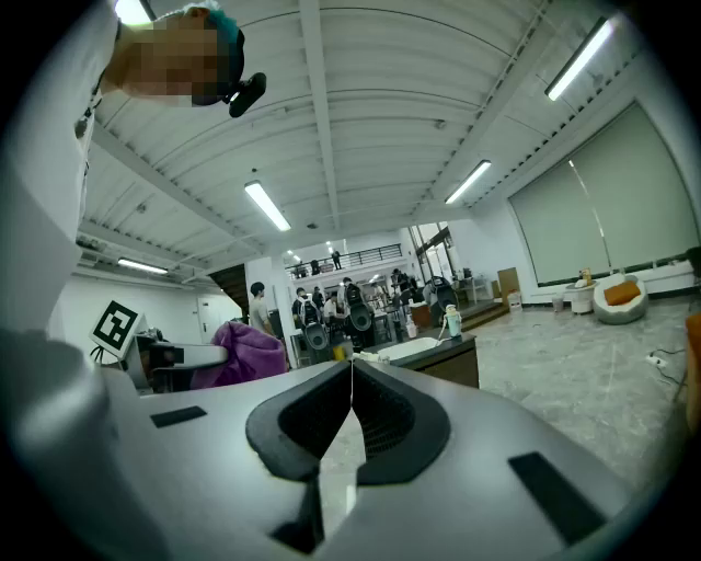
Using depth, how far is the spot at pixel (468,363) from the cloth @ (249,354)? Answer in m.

1.21 m

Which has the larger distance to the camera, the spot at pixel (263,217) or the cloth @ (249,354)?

The spot at pixel (263,217)

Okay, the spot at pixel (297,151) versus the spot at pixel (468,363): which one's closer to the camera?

The spot at pixel (468,363)

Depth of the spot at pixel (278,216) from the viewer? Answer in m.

2.20 m

